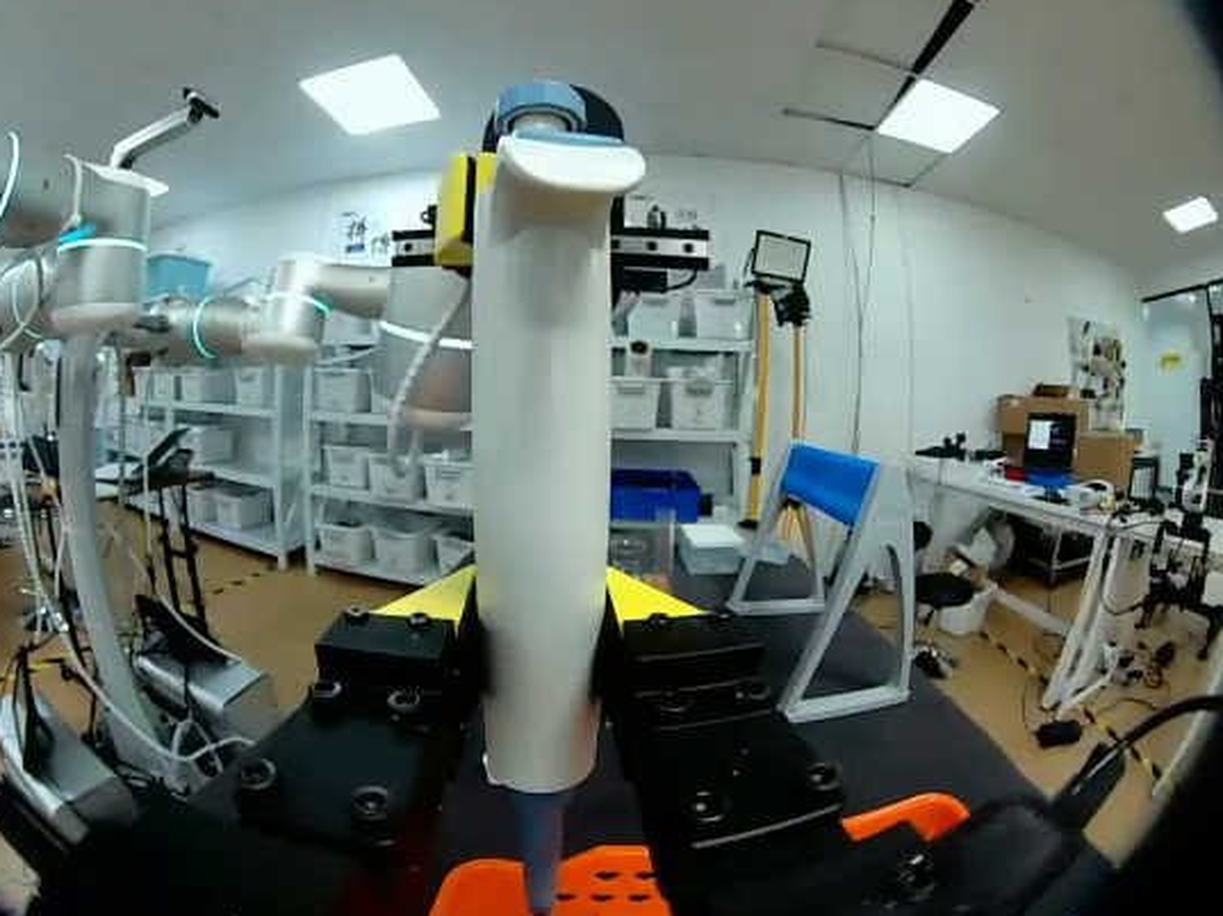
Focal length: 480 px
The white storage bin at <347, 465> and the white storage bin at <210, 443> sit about 123.7 centimetres from each other.
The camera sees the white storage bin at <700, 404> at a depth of 212.1 centimetres.
